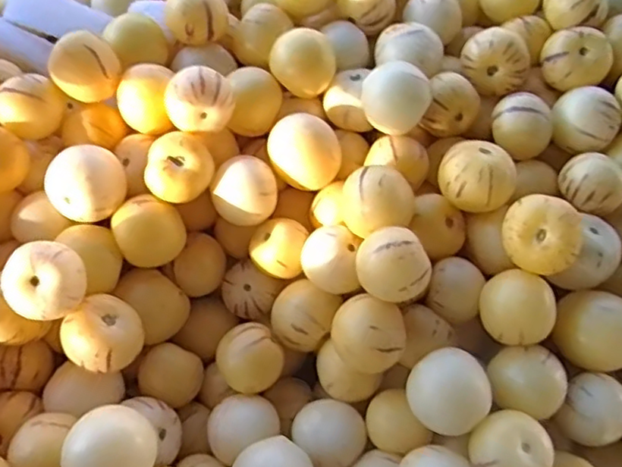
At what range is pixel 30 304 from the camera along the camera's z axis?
41.2cm

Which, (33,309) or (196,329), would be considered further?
(196,329)

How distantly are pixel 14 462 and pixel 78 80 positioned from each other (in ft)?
0.945

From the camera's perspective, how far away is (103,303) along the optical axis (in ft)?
1.468

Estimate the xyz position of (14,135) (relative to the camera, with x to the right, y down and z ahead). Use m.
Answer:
(-0.233, -0.077, 0.477)

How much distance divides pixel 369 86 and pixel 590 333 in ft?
0.826

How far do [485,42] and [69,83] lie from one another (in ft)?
1.134

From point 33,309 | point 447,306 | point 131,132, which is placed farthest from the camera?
point 131,132

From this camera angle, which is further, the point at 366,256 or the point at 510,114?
the point at 510,114

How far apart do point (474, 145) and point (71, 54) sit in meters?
0.325

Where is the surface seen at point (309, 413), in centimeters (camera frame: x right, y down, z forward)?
(-0.1, 14.0, 47.2)

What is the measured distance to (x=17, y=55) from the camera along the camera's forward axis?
56.3cm

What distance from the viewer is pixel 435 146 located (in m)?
0.533

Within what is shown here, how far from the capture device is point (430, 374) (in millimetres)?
425

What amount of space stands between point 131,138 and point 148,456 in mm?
257

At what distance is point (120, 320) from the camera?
44.7 centimetres

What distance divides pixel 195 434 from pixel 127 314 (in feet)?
0.385

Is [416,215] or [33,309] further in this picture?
[416,215]

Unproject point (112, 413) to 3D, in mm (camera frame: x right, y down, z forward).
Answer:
(-132, 120, 404)

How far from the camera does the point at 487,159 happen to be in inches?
17.90

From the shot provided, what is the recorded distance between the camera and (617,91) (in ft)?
1.649

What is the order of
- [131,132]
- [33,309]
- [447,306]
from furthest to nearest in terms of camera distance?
[131,132] → [447,306] → [33,309]

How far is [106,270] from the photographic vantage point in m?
0.478
